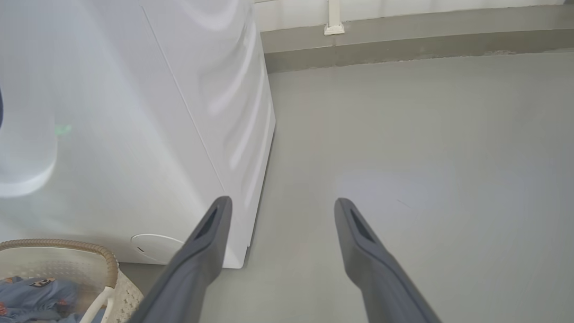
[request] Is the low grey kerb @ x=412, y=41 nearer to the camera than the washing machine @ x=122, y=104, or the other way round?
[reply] washing machine
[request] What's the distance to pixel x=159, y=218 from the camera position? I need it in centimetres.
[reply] 32.2
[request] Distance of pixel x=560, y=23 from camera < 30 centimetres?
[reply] Nope
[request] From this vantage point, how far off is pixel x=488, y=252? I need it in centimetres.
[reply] 40.2
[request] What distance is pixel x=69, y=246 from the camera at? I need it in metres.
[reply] 0.361
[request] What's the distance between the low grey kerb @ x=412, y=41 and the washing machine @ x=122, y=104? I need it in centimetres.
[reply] 90.1
